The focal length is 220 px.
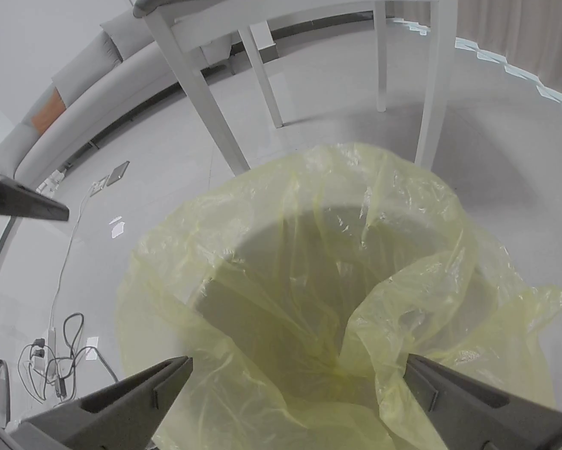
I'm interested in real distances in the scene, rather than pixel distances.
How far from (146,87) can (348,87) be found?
1.24m

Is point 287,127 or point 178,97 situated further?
point 178,97

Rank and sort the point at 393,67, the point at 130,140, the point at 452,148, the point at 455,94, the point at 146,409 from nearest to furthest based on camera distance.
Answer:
the point at 146,409 < the point at 452,148 < the point at 455,94 < the point at 393,67 < the point at 130,140

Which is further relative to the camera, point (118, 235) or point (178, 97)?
point (178, 97)

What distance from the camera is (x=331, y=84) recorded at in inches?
32.41

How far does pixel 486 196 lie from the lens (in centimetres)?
36.3

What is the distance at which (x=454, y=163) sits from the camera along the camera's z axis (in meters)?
0.43

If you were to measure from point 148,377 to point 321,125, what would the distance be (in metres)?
0.71

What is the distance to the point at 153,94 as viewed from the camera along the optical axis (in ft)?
4.09

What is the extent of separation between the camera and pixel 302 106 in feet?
2.50

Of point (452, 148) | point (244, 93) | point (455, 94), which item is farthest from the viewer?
point (244, 93)

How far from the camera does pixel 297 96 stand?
2.705ft

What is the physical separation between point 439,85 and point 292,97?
27.71 inches

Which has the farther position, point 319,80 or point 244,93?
point 244,93

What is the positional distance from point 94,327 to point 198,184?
0.53 m

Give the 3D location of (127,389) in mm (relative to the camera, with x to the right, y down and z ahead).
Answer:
(-48, 49, 49)

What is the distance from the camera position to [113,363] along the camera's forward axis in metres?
0.40

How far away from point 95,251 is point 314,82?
43.22 inches

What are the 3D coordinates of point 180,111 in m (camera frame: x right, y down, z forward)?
(-0.588, -0.672, 1.184)

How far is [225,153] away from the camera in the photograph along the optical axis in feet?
1.23

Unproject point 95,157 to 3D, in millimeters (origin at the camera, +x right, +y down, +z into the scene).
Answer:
(-1393, -535, 1376)

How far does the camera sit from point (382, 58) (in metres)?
0.49

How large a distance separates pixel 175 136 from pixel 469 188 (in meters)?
1.12
